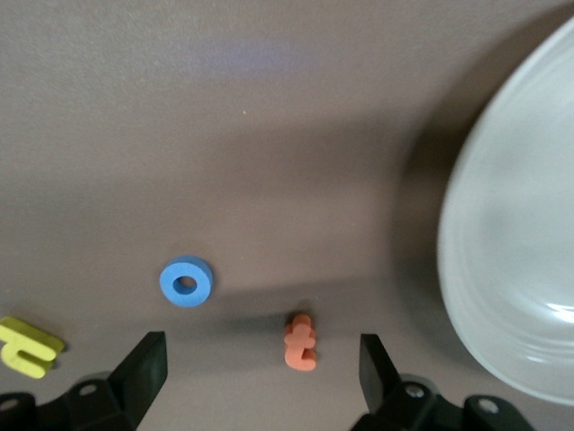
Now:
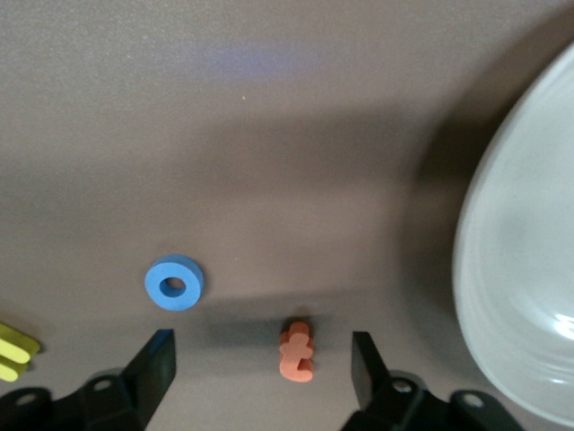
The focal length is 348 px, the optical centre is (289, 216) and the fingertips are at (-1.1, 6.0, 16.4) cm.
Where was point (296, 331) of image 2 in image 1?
[299, 322]
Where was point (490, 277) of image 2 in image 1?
[474, 267]
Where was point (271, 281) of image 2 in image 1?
[275, 277]
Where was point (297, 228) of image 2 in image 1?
[296, 227]
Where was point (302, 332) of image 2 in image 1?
[304, 323]
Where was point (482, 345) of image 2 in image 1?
[470, 330]
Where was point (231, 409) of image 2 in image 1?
[242, 400]
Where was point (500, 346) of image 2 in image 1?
[488, 330]
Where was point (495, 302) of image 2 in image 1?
[481, 290]
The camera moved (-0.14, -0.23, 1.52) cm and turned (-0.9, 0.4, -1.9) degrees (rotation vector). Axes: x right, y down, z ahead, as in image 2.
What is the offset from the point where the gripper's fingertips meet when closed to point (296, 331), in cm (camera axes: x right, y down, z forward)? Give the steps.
In image 1: (299, 322)
Lens distortion: small
Without the rotation = (299, 322) rotated by (0.9, -0.4, 1.9) degrees = (293, 316)
Parallax in y = 316 - 331 = -15 px
Pixels from centre = 316 - 216 = 100 px
Depth = (focal length * move down - pixels from centre * move ahead) / parallax = (348 * (-0.23) - 100 * 1.52) / (-15) = (-80.04 - 152) / (-15) = -232.04 / (-15) = 15.5 cm
Right of the camera = (x - centre x) * depth / focal length = (296 - 289) * 15.5 / 348 = 0.3 cm
Down from the camera = (y - centre y) * depth / focal length = (331 - 216) * 15.5 / 348 = 5.1 cm
From the fingertips = (right, down, depth) - fingertips = (0.3, 5.1, 15.5) - (-1.1, 6.0, 16.4) = (1.4, -0.9, -0.9) cm
Would closing now pinch that exact spot? yes
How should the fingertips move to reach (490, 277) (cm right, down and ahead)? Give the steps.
In image 1: (474, 267)
Lens distortion: small
Without the rotation = (474, 267) rotated by (0.9, -0.4, 1.9) degrees = (469, 267)
Parallax in x = 469 - 490 = -21 px
Pixels from centre = 469 - 289 = 180 px
Depth = (focal length * move right - pixels from centre * move ahead) / parallax = (348 * (-0.14) - 180 * 1.52) / (-21) = (-48.72 - 273.6) / (-21) = -322.32 / (-21) = 15.3 cm
Right of the camera = (x - centre x) * depth / focal length = (490 - 289) * 15.3 / 348 = 8.8 cm
Down from the camera = (y - centre y) * depth / focal length = (277 - 216) * 15.3 / 348 = 2.7 cm
From the fingertips = (right, down, depth) - fingertips = (8.8, 2.7, 15.3) - (-1.1, 6.0, 16.4) = (9.9, -3.3, -1.1) cm
Would closing now pinch that exact spot? no
